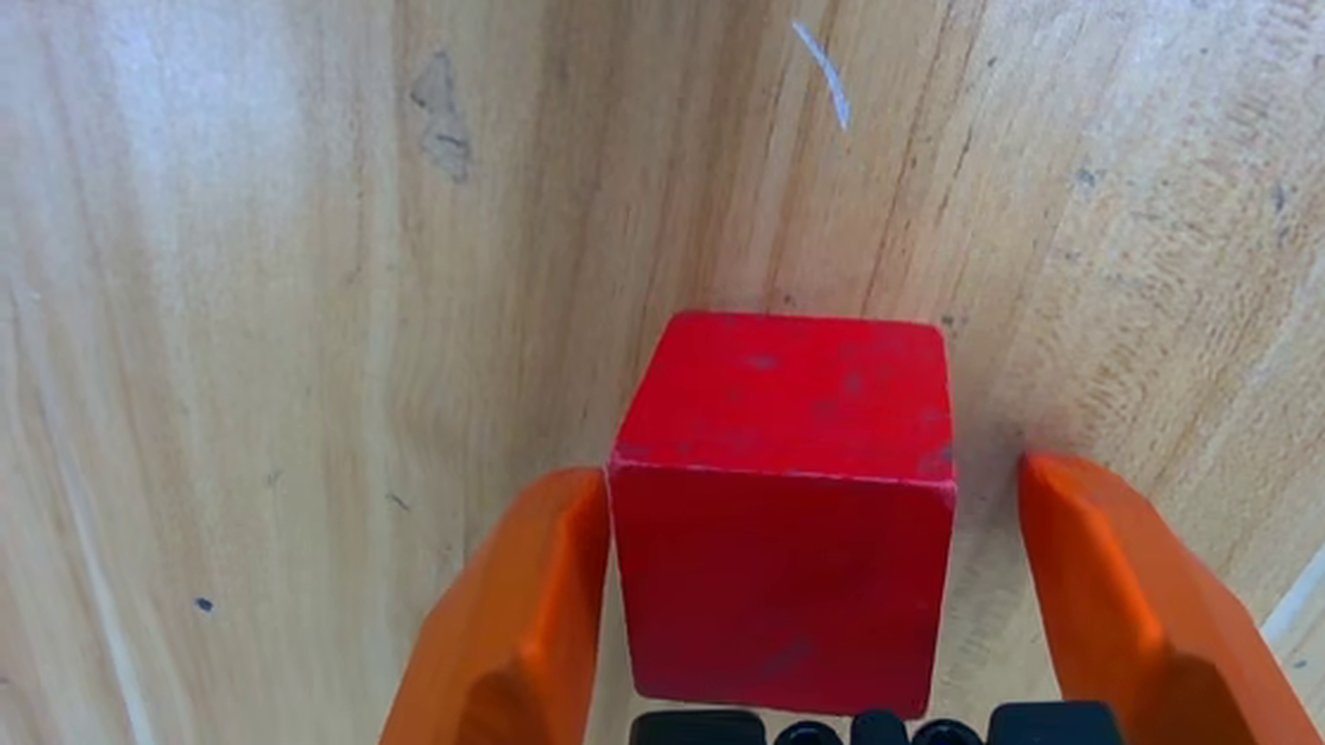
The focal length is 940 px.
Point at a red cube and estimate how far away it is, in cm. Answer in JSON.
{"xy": [782, 511], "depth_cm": 10.4}
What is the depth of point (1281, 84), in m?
0.113
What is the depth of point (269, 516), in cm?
17.4
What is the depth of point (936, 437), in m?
0.106
